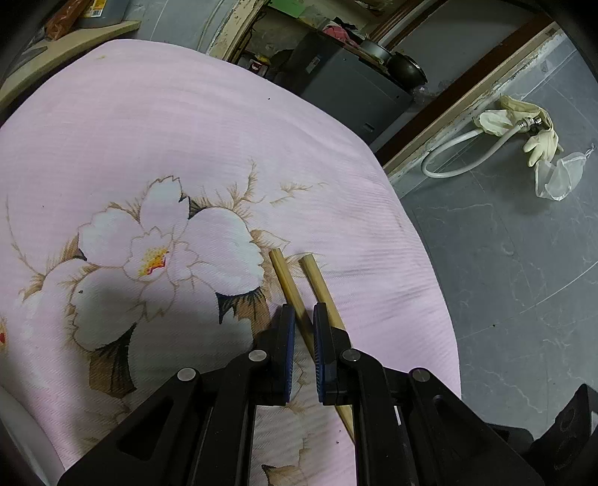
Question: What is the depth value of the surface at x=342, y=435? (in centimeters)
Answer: The depth is 10 centimeters.

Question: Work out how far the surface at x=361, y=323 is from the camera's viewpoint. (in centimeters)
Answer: Roughly 14 centimeters.

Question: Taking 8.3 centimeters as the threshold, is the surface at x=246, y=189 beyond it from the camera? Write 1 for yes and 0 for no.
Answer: 1

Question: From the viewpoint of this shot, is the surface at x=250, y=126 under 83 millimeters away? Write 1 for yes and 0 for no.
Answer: 0

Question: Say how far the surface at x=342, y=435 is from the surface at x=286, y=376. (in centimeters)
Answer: My estimate is 7 centimeters.

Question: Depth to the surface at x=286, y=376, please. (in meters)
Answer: 0.07 meters from the camera.

